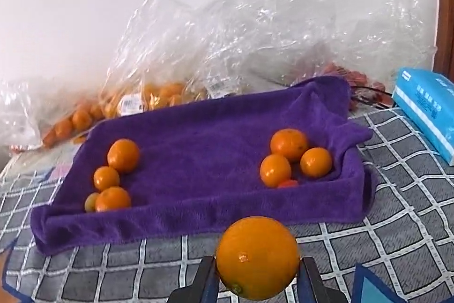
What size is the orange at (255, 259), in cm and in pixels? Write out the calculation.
Real span: about 3.3 cm
Edges: (234, 293), (279, 222)
Span in the image = sqrt((279 - 234)^2 + (293 - 222)^2) = 84 px
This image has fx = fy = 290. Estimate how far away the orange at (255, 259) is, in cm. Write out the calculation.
Depth = focal length * real span / span in the image = 290 * 3.3 / 84 = 11.4 cm
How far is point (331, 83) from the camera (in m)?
0.39
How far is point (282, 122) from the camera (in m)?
0.38
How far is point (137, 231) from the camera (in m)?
0.25
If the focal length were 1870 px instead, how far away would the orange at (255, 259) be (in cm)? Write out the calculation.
Depth = focal length * real span / span in the image = 1870 * 3.3 / 84 = 73.5 cm
